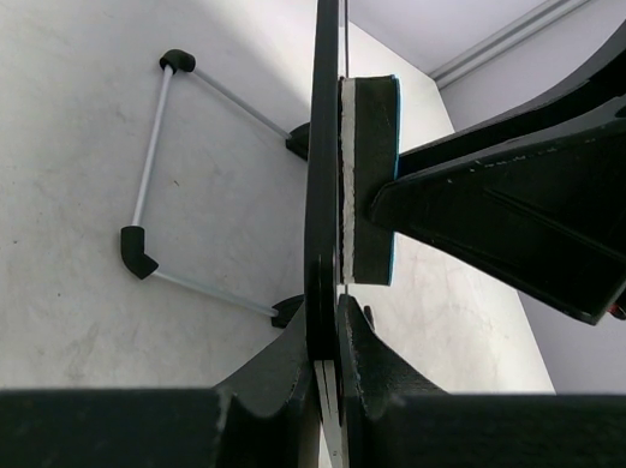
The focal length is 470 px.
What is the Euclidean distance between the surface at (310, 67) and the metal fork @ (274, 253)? No metal fork in view, so I can't say.
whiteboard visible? yes
